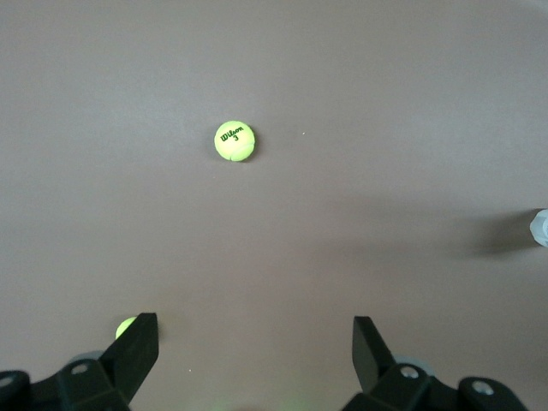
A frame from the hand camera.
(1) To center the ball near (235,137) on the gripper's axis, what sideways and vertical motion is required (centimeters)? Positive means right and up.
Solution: -6.0, 14.7
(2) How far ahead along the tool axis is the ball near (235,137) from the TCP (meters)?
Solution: 0.403
